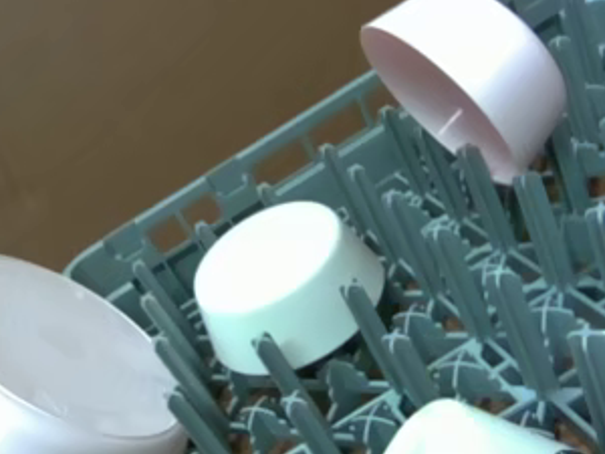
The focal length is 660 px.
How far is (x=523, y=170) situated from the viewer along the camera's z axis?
34.7 centimetres

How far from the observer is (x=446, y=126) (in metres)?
0.41

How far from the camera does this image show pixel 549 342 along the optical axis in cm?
33.8

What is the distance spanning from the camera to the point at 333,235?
0.38m

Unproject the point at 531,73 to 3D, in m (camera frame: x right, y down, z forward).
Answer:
(0.108, -0.073, 0.328)

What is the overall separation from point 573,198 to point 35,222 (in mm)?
467

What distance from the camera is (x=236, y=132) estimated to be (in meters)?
0.63

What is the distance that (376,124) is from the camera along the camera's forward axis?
0.54 metres

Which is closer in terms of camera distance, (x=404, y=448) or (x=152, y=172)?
(x=404, y=448)

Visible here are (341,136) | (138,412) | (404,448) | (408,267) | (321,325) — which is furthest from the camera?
(341,136)

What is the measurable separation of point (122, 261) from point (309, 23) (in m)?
0.28

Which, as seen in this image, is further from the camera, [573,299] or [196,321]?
[196,321]

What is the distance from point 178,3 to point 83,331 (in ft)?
1.07

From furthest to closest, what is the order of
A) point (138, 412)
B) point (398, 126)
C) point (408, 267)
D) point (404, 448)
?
point (398, 126) → point (408, 267) → point (138, 412) → point (404, 448)

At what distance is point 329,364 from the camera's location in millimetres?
376

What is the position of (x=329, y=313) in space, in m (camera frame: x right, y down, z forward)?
(0.014, 0.048, 0.365)

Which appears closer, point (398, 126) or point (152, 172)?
point (398, 126)

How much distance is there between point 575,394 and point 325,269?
5.33 inches

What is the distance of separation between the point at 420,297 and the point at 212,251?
136 mm

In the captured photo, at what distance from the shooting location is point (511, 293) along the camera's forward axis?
303mm

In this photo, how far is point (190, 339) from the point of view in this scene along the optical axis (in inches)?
17.75

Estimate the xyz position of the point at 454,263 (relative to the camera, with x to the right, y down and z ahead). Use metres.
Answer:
(0.077, 0.019, 0.349)

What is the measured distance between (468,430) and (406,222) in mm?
207
